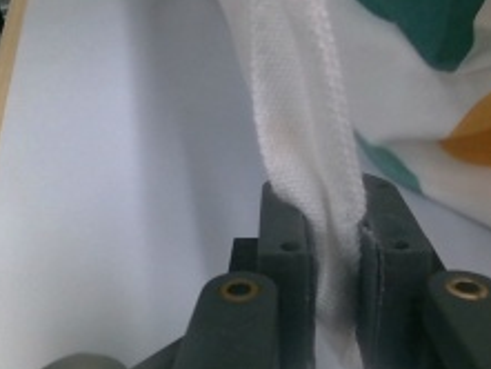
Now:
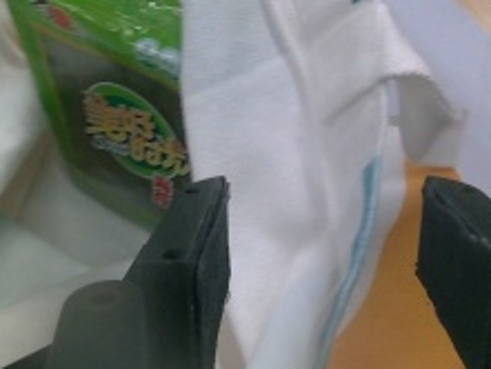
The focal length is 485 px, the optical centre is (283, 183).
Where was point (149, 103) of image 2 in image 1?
out of view
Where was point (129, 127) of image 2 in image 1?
out of view
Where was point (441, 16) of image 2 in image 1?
out of view
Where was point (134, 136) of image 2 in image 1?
out of view
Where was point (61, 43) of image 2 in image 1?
out of view
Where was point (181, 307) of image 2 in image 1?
on the gripper
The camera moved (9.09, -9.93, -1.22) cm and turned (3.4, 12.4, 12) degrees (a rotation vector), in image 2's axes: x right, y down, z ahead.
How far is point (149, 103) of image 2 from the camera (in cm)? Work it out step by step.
Match in image 1: out of view, so can't triangulate
Depth ≈ 18.9 cm
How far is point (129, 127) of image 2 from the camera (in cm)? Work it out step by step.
Match in image 1: out of view, so can't triangulate
Depth ≈ 20.8 cm
